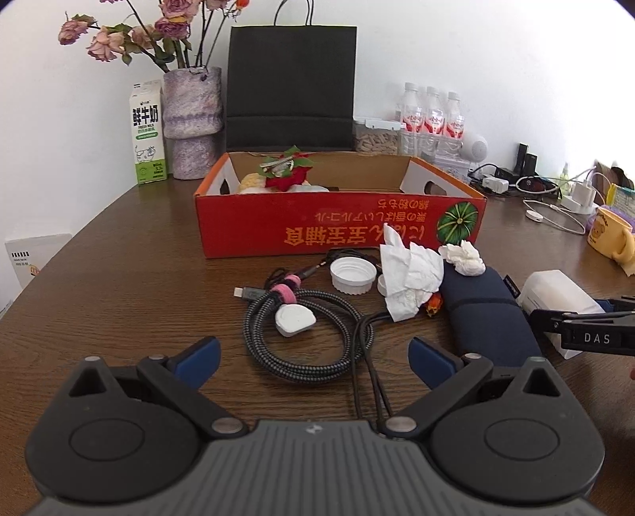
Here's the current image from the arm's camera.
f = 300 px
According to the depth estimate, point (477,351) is 0.170 metres from the camera.
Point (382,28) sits 0.525 metres from the camera.
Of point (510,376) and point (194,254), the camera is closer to point (510,376).
